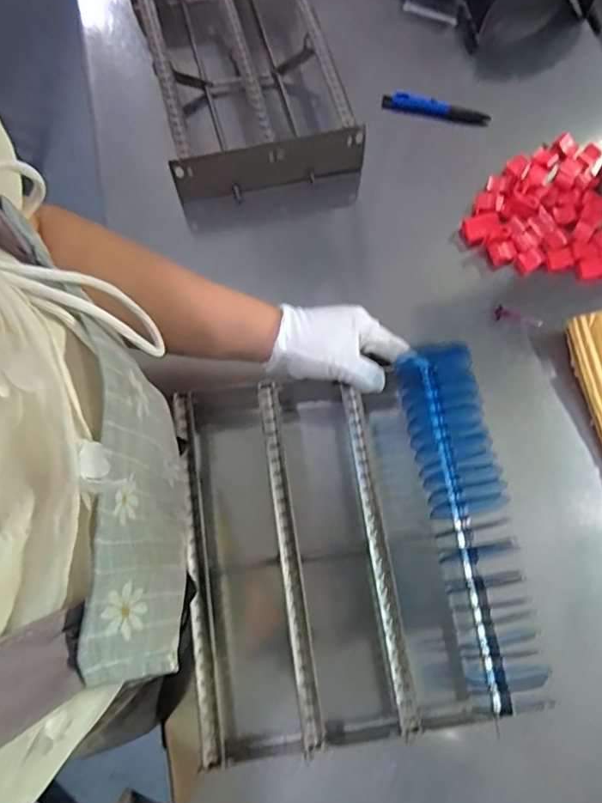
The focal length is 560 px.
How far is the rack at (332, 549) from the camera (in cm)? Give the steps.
Endpoints: (298, 386), (347, 745)
Physical size ≈ 31.6 cm
Size in the image = √((347 - 298)² + (745 - 386)²) = 362 px
Depth = focal length × physical size / size in the image = 560 × 31.6 / 362 = 48.9 cm
